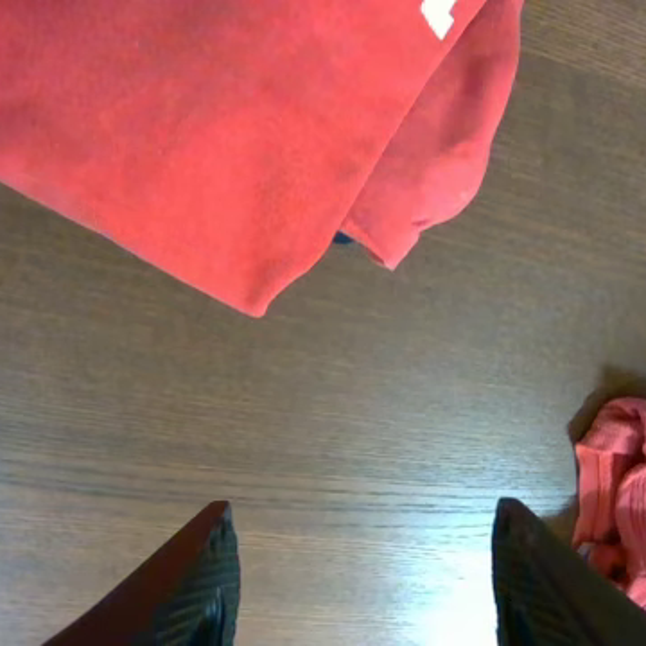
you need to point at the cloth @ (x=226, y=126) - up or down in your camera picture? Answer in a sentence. To be aimed dead at the cloth @ (x=226, y=126), I should move in my camera view up.
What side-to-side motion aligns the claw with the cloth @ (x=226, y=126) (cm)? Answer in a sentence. For the fingers to line up with the cloth @ (x=226, y=126), the hand should shift 4.0 centimeters left.
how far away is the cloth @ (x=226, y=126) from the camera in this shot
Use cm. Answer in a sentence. Along the camera's viewing axis, the cloth @ (x=226, y=126) is 16.7 centimeters out.
